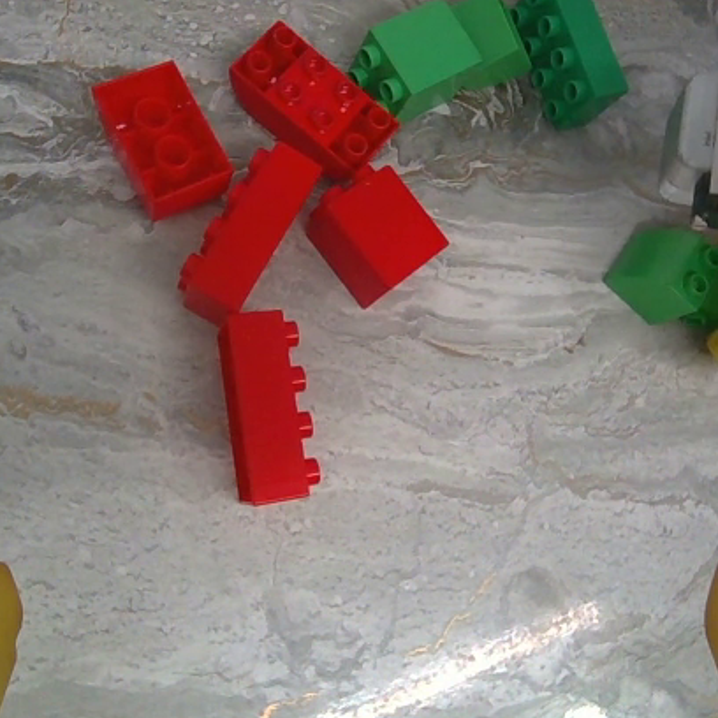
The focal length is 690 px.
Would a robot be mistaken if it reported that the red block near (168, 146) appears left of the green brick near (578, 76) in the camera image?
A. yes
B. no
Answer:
B. no
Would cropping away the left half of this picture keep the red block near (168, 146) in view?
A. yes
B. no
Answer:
B. no
